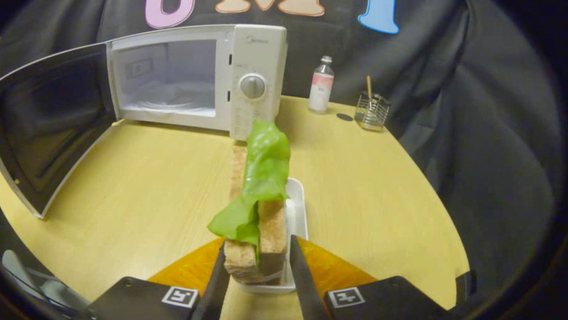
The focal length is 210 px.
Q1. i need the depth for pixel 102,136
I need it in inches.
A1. 13.3

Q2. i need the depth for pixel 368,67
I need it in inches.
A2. 23.9

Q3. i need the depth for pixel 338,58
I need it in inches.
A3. 23.4

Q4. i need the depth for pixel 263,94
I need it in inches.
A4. 12.5

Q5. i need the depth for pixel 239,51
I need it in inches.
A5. 10.6

